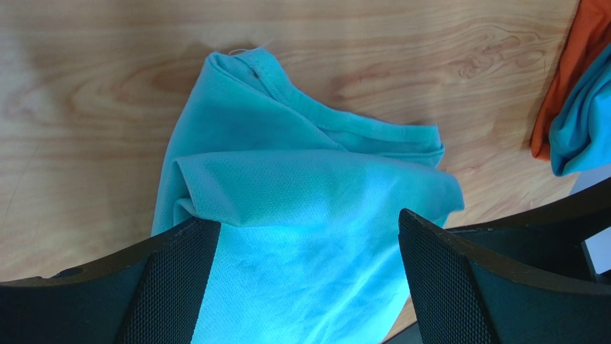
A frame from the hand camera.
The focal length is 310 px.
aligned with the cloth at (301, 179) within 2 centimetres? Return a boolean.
true

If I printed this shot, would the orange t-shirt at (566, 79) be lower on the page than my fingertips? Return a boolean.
False.

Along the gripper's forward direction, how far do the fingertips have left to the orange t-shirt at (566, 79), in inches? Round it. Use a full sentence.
The approach depth from the fingertips to the orange t-shirt at (566, 79) is about 9 inches.

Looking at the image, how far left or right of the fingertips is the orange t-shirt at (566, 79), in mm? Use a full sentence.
To be in line with the orange t-shirt at (566, 79), the fingertips should slide 280 millimetres to the right.

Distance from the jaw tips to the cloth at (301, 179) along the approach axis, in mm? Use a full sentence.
The along-axis distance from the fingertips to the cloth at (301, 179) works out to 15 millimetres.

